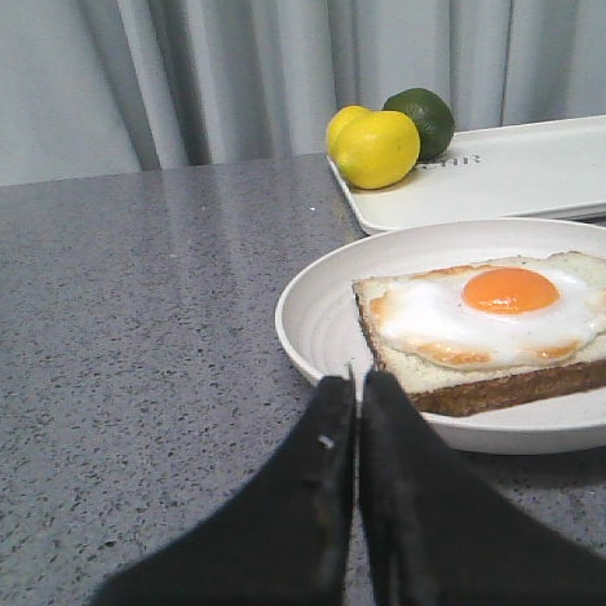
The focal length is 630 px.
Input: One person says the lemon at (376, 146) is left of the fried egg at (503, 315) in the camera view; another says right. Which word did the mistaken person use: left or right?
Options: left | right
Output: right
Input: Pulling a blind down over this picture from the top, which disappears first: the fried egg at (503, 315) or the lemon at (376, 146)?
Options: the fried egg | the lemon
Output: the lemon
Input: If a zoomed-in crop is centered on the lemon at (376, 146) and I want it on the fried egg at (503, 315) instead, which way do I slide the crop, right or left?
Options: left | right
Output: right
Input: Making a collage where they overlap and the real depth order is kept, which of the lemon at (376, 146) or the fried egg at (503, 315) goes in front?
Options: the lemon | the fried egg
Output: the fried egg
